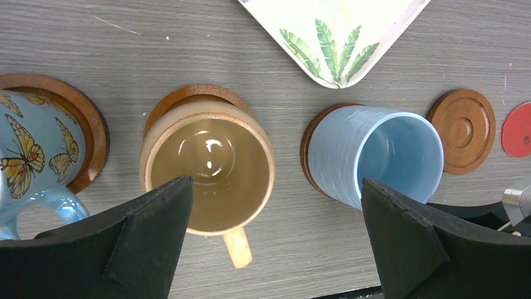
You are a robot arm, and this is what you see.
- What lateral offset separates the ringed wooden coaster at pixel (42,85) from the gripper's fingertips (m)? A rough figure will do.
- 0.19m to the left
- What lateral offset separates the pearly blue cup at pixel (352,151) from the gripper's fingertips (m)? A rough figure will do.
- 0.06m to the right
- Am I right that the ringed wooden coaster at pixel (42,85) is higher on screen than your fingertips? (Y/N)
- Y
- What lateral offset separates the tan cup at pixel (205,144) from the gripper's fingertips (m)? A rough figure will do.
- 0.07m to the left
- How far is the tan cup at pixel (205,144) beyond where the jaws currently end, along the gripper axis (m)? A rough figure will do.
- 0.09m
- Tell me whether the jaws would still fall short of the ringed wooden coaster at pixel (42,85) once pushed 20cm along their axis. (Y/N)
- N
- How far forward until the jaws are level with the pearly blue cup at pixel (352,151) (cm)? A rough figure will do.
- 6cm
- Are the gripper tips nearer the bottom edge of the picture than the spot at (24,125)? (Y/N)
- Y
